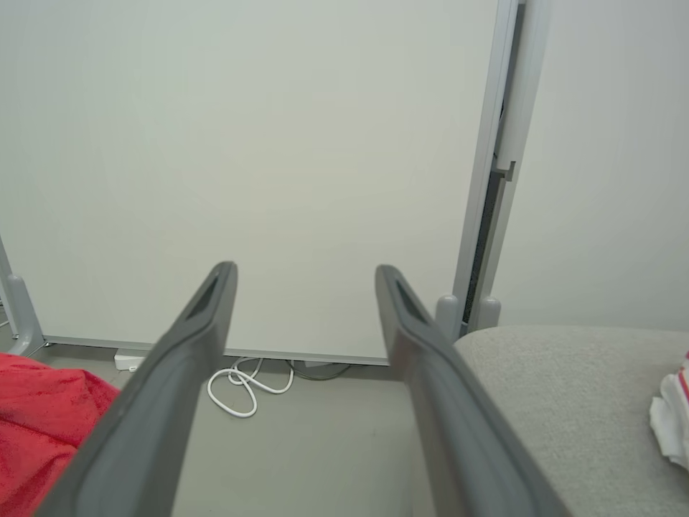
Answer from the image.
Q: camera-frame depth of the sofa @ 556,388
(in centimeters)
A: 32.9 cm.
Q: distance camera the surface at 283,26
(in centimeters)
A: Its depth is about 53.3 cm.
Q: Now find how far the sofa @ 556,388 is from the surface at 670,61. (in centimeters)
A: That's roughly 56.0 cm.
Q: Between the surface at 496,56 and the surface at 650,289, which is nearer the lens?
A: That's the surface at 496,56.
